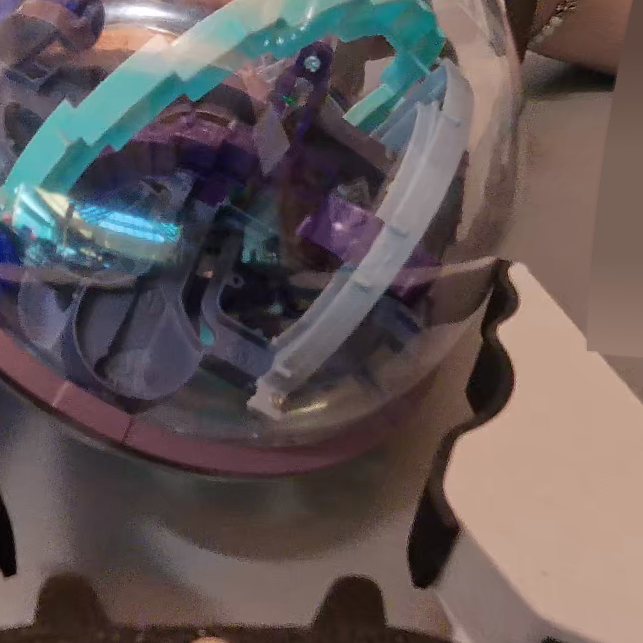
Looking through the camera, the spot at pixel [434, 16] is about 11.0 cm away.
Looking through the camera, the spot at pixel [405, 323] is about 11.5 cm away.
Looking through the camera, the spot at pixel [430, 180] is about 10.6 cm away.
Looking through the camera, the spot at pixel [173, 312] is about 9.9 cm away.
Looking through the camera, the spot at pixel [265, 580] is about 16.3 cm away.
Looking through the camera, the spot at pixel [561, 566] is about 7.1 cm away.
